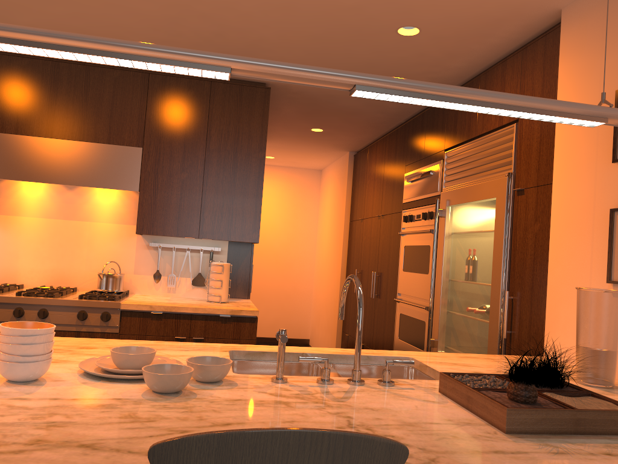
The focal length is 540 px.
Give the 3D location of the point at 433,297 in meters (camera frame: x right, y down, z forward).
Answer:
(0.90, 0.47, 3.88)

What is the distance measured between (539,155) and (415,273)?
5.52 ft

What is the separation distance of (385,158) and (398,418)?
161 inches

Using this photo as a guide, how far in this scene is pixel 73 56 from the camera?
5.12ft

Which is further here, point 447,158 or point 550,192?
point 447,158

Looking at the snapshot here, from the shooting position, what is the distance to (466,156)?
358cm

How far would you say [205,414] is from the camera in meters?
1.27

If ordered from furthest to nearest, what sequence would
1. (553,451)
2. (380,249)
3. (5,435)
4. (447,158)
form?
(380,249), (447,158), (553,451), (5,435)

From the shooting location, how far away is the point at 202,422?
121 cm

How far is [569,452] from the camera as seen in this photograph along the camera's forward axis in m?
1.19

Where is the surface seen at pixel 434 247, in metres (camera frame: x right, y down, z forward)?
(0.89, 0.11, 3.78)

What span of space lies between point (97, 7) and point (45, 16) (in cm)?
40

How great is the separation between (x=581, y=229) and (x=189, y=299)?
2.70 metres

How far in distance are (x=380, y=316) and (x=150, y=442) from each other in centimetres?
409

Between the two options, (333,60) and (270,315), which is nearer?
(333,60)

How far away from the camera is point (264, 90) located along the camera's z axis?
13.2 feet

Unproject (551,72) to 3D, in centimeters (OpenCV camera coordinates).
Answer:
(123, -81, 271)

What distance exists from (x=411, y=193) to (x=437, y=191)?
0.49 m

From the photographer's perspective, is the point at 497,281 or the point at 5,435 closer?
the point at 5,435

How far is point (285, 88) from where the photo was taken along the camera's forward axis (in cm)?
417

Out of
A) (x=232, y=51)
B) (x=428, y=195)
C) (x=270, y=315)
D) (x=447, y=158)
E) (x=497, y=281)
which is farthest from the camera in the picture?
(x=270, y=315)

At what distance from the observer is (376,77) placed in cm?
163

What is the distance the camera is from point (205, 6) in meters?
2.85
